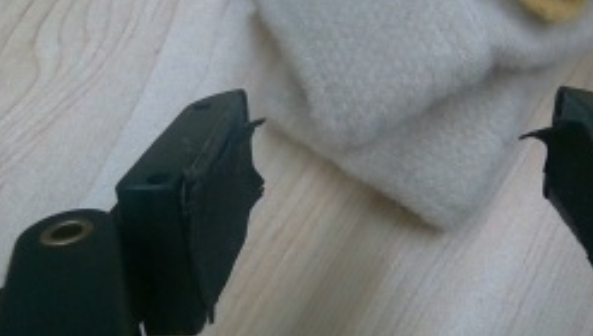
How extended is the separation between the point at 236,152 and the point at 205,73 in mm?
86

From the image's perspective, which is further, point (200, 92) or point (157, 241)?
point (200, 92)

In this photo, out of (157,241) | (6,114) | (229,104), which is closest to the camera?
(157,241)

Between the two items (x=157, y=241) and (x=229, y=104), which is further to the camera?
(x=229, y=104)

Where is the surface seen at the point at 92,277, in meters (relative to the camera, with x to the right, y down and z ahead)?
(-0.024, 0.013, 0.068)

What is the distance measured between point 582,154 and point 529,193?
0.272ft

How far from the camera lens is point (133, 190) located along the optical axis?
0.247ft

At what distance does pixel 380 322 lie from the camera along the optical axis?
0.502 ft

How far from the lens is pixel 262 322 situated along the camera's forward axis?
0.153 metres

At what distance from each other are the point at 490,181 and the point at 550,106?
0.147 ft

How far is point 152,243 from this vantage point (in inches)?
3.05

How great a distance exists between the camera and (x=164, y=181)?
78 millimetres

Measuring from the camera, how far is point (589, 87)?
175mm

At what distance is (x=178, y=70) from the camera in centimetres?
17.4

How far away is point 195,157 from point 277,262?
0.269 feet

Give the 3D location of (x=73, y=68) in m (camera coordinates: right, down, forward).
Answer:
(-0.070, -0.032, 0.174)

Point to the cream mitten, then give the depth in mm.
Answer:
(399,78), 144 mm

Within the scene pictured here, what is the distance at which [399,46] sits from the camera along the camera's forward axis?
0.145m
